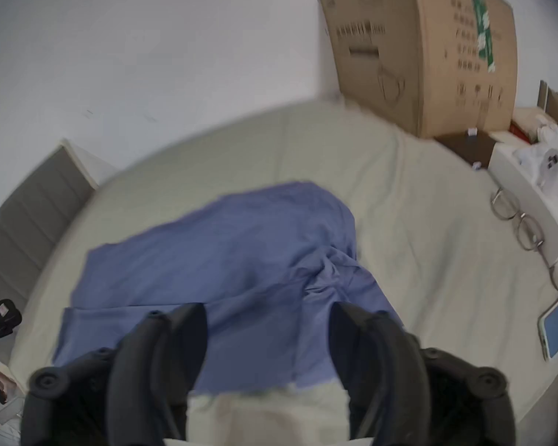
Depth to point <412, 241>, please. 27.1 centimeters
Which object has the greater depth, point <115, 81> or point <182, 209>? point <115, 81>
Looking at this photo, what's the depth of point <257, 319>? 24.0 centimeters
What's the camera depth reading for point <189, 208>? 45.9 centimeters
what is distance of point <371, 235> to the camera 29.7 centimeters
What's the camera depth reading for point <451, 234>? 25.6 centimeters
how far is point <412, 241> from point <451, 234> in real life 7.2 centimeters
how far away is point <182, 209> from point <115, 81> 87.3 centimeters
